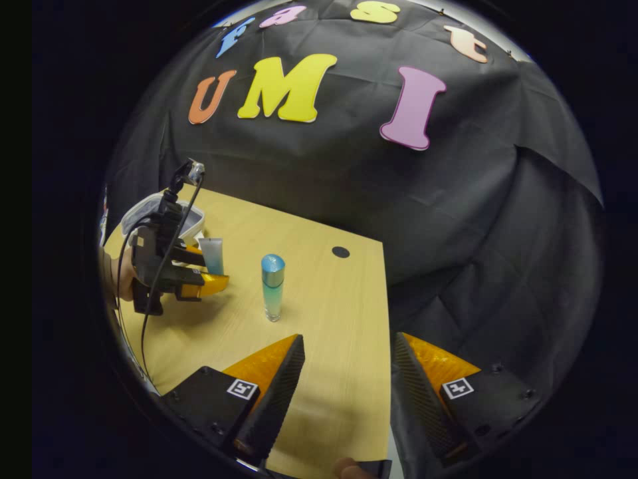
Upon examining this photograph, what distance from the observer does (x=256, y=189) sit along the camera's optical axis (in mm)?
812

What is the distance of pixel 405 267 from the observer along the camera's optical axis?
2.765ft

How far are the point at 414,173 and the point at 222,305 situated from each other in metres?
0.699

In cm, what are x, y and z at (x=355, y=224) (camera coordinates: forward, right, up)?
(79.7, 13.5, 6.5)

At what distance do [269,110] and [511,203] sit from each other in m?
0.949

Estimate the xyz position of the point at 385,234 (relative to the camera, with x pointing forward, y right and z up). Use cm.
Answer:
(78.8, 24.8, 2.5)

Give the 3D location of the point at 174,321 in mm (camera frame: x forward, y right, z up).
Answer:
(336, -300, -172)

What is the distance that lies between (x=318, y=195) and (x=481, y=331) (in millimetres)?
864

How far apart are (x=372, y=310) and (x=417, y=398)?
1.411ft

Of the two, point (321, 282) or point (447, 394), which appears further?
point (321, 282)

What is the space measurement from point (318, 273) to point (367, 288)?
13.7 centimetres

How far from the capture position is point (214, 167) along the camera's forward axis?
0.780 m

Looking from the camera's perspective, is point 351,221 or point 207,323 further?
point 351,221

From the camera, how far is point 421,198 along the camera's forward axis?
0.688 meters

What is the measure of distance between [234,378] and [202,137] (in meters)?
0.943

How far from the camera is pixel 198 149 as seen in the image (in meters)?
0.726

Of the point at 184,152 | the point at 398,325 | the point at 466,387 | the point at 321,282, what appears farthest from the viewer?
the point at 398,325

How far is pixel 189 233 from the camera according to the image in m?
0.470

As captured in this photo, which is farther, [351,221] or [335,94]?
[351,221]

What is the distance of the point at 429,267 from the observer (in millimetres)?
814

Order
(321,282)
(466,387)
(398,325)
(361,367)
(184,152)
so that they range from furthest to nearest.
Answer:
(398,325)
(184,152)
(321,282)
(361,367)
(466,387)

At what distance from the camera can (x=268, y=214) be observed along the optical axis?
0.774 m

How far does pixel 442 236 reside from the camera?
2.411ft
